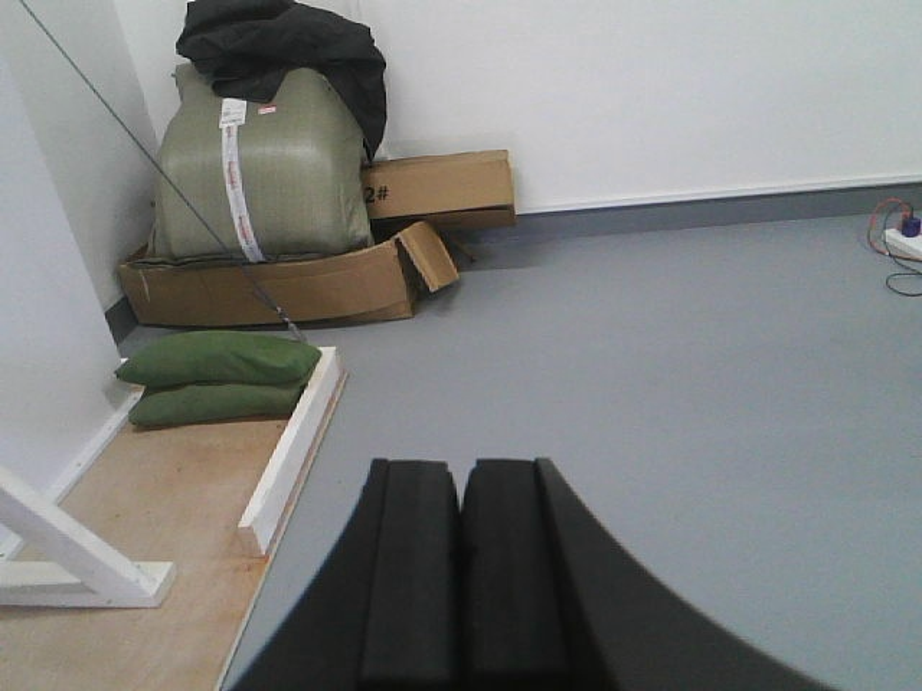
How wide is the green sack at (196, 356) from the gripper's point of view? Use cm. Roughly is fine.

It measures about 12 centimetres.

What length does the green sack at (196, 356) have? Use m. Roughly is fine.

About 0.46 metres.

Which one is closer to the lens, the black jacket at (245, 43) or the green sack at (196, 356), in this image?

The green sack.

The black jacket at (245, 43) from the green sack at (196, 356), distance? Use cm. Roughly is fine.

Somewhere around 94 centimetres.

